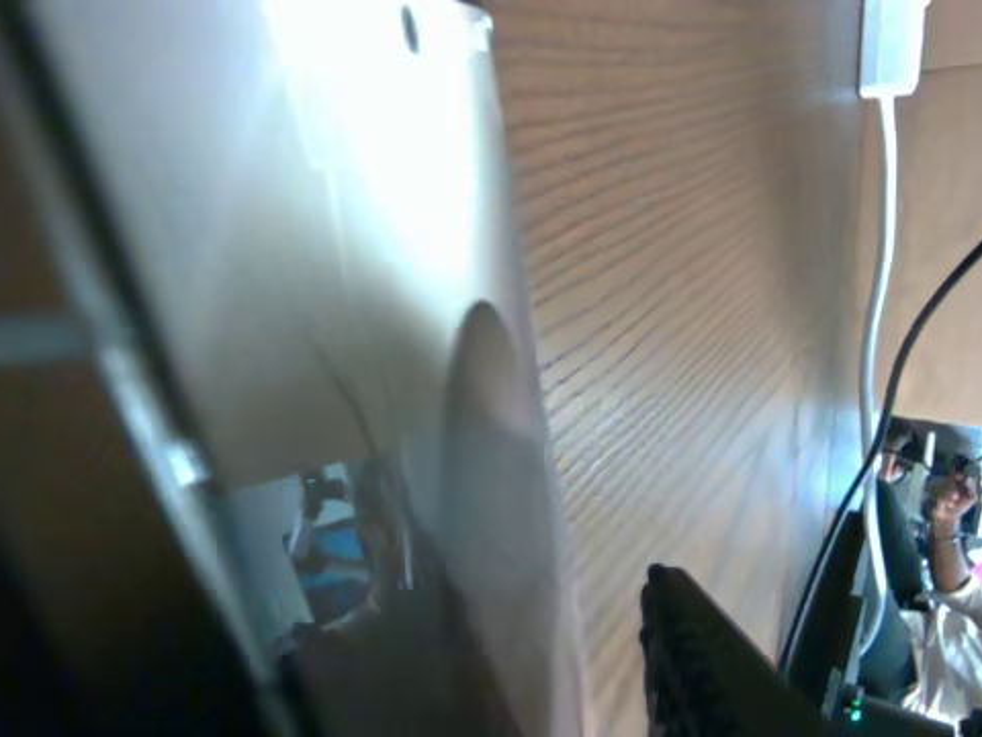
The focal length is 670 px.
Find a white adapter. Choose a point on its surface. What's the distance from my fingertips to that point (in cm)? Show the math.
Where the fingertips would meet: pixel (542, 604), depth: about 9.5 cm
White adapter: pixel (886, 82), depth: about 36.0 cm
Ahead = object depth - fingertip depth = 36.0 - 9.5 = 26.5 cm
Right of the fingertips: about 18.5 cm
Down from the fingertips: about -19.0 cm
Straight-line distance = sqrt(ahead^2 + right^2 + down^2) = sqrt(26.5^2 + 18.5^2 + (-19.0)^2) = 37.5 cm
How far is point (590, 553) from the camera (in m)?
0.144
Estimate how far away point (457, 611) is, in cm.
10.3
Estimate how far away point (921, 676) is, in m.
1.663
